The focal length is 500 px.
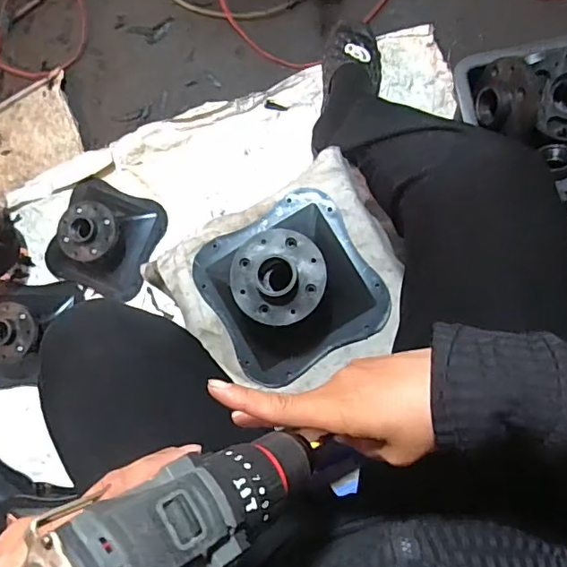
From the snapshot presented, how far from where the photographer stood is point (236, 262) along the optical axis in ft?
1.693

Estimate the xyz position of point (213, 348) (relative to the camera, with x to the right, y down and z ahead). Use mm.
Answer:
(-80, 75, 577)

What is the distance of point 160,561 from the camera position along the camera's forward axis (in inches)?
7.65

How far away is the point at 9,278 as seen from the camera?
893 millimetres

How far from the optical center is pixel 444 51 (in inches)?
32.86

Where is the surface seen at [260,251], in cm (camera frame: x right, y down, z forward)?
(-2.4, -3.3, 51.0)

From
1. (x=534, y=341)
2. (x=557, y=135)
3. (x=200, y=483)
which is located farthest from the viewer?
(x=557, y=135)

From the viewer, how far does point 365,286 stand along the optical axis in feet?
1.819

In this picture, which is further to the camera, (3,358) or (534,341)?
(3,358)

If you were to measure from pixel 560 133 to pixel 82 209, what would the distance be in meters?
0.677

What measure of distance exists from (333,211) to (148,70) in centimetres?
54.4

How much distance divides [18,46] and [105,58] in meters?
0.181

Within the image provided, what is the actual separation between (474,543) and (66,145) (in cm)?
88.1

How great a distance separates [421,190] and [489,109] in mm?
186

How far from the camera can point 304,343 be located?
0.556m

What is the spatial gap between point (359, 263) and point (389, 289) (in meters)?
0.044

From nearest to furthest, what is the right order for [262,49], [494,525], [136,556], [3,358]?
[136,556]
[494,525]
[3,358]
[262,49]

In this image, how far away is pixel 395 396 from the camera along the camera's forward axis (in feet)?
0.971

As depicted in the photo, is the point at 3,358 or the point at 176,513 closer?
the point at 176,513

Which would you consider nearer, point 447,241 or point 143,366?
point 447,241

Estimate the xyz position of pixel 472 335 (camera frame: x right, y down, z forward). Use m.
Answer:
(0.110, 0.030, 0.290)

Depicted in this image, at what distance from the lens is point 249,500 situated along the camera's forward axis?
0.241 m

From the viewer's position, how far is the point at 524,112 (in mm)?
529
